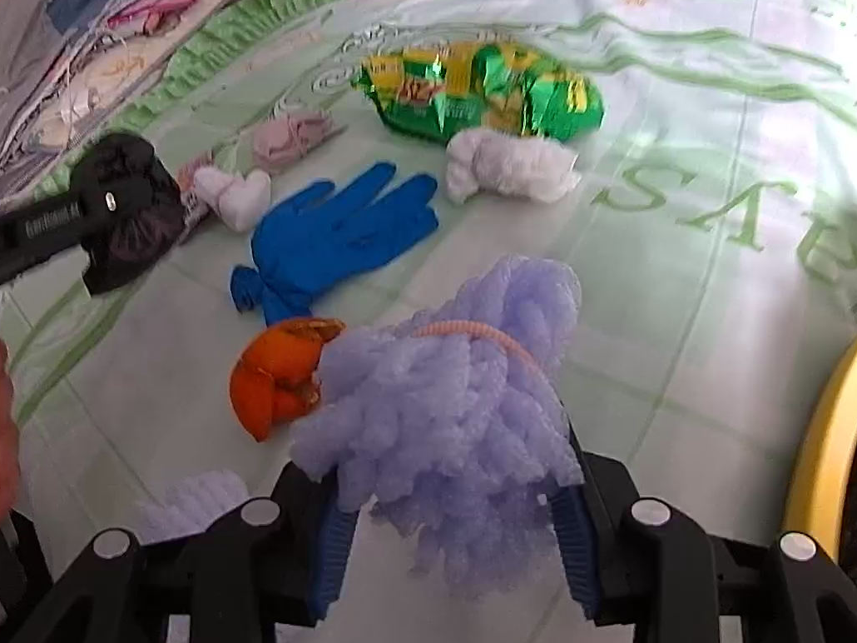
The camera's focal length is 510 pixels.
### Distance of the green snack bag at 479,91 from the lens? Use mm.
328 millimeters.

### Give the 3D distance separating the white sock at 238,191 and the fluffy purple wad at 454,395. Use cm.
32.1 centimeters.

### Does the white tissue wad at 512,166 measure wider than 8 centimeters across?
No.

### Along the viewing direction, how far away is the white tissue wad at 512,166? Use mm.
280 millimeters.

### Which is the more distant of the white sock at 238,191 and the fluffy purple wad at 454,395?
The white sock.

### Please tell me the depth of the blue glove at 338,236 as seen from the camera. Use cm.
31.6 centimeters.

